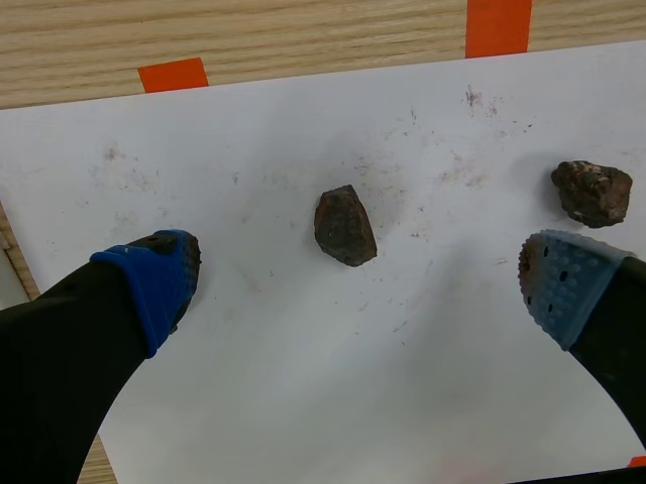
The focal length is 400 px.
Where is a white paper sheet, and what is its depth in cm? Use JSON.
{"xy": [304, 404], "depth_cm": 17.9}
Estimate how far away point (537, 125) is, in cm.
13.5
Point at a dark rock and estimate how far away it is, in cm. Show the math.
Location: (343, 225)
Endpoints: (329, 190), (354, 266)
Size in pixels = √((354 - 329)² + (266 - 190)²) = 80 px
Actual size ≈ 2.8 cm
Depth = focal length · actual size / size in pixels = 400 · 2.8 / 80 = 14.0 cm
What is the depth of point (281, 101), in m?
0.127
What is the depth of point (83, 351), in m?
0.072
